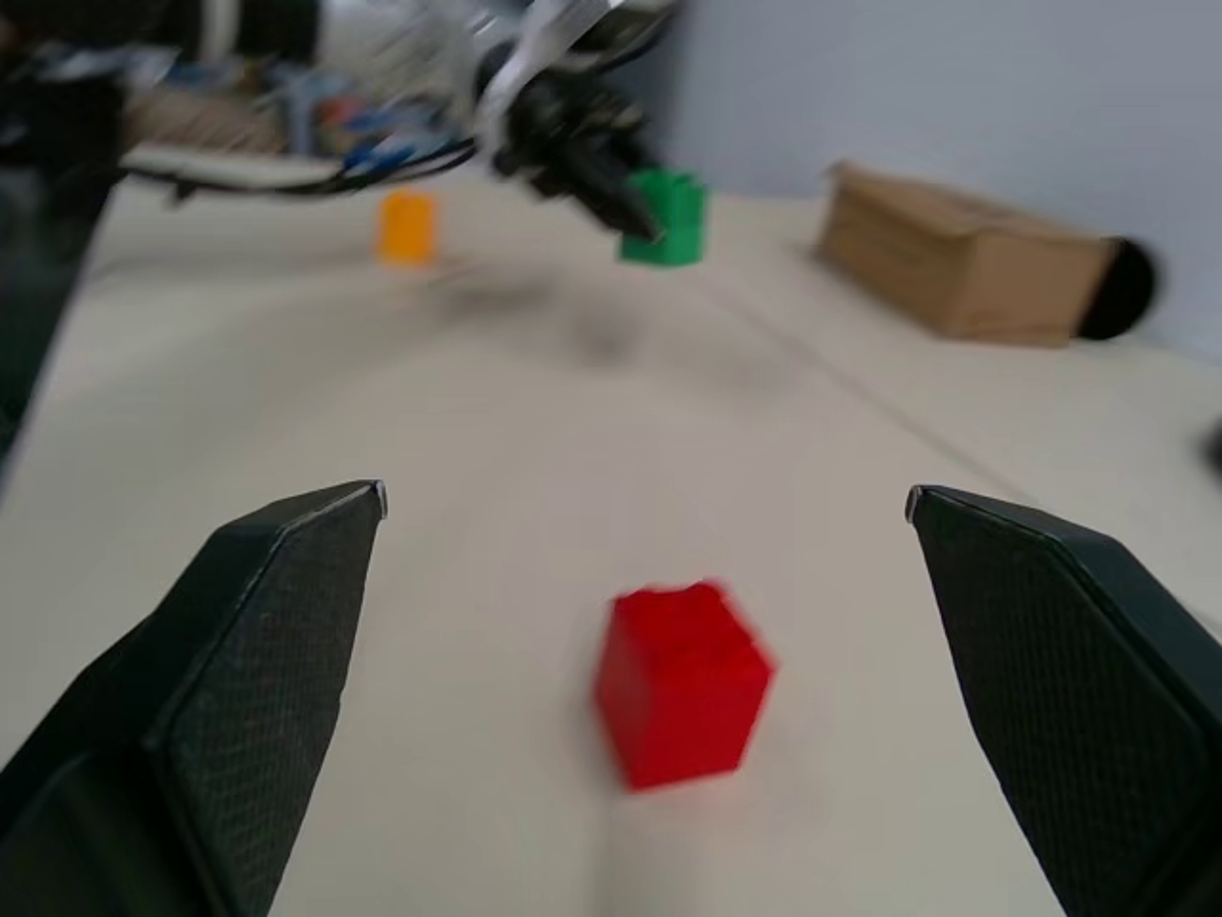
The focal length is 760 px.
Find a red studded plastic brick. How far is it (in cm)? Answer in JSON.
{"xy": [684, 673], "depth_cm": 17.1}
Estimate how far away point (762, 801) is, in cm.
17.5
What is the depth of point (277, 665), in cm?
6.8
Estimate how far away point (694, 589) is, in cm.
19.2
